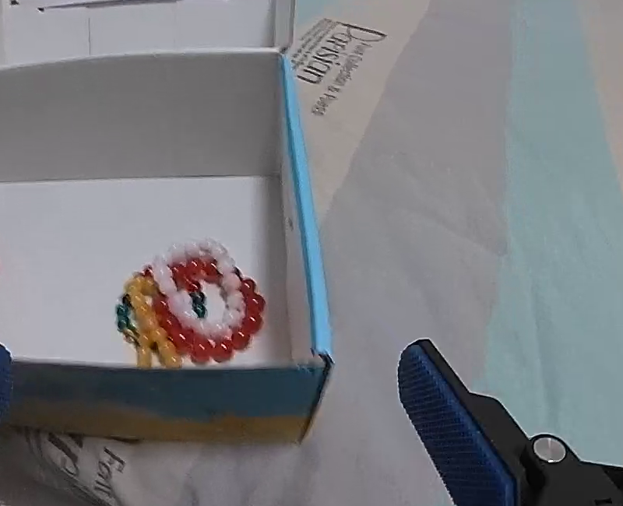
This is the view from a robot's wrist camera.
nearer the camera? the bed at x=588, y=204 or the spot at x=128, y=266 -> The spot at x=128, y=266.
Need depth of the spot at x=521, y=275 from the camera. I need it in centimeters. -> About 36.1 cm.
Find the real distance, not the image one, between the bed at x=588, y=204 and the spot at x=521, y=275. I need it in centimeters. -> About 14.2 cm.
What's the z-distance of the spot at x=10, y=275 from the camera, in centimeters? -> About 31.5 cm.
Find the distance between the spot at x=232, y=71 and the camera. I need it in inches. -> About 12.7 in.
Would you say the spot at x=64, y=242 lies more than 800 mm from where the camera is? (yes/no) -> No.
